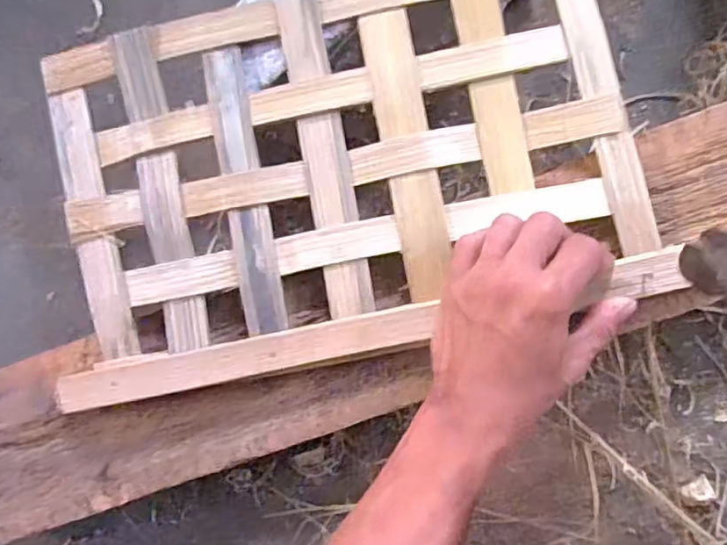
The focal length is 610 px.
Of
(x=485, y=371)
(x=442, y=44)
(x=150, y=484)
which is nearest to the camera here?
(x=485, y=371)

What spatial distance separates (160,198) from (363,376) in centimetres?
16.9

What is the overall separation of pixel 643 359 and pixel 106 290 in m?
0.35

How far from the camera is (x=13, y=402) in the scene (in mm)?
443

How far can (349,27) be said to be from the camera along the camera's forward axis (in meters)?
0.38

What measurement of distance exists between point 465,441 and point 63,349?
283mm

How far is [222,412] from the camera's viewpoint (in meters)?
0.40

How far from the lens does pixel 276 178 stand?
39.0 cm

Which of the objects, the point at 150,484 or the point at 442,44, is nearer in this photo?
the point at 442,44

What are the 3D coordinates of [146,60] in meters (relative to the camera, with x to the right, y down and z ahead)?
(-0.135, -0.136, 0.401)

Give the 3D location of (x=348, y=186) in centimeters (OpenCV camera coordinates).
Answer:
(-0.8, -5.3, 37.8)

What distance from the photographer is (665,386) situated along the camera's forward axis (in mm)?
382

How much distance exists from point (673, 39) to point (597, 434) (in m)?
0.28

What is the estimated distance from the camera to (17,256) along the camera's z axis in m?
0.50

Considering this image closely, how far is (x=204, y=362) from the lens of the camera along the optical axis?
38.8 centimetres

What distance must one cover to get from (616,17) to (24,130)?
457 millimetres

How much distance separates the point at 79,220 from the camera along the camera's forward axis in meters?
0.41

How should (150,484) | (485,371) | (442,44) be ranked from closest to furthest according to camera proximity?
(485,371) → (442,44) → (150,484)

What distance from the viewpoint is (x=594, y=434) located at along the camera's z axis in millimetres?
395

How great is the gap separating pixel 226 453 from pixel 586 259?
256 millimetres

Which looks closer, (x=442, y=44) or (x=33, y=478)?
(x=442, y=44)

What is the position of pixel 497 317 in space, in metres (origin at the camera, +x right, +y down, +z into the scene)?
(0.069, 0.023, 0.305)
